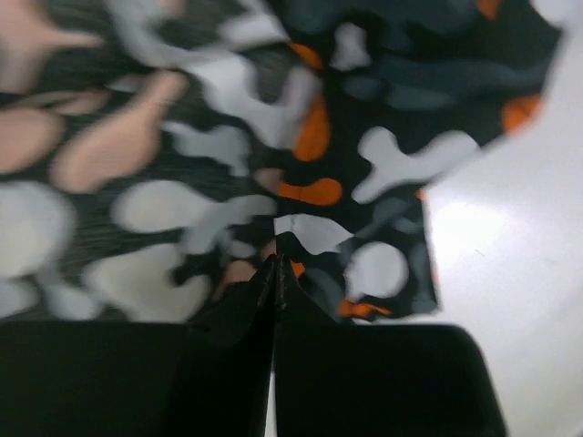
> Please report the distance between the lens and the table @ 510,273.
approx. 23.6 cm
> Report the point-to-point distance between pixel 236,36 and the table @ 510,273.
approx. 22.0 cm
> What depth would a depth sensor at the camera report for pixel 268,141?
approx. 17.3 cm
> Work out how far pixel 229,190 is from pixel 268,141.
approx. 3.1 cm
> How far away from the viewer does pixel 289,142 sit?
approx. 17.9 cm
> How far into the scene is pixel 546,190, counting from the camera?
approx. 23.6 cm
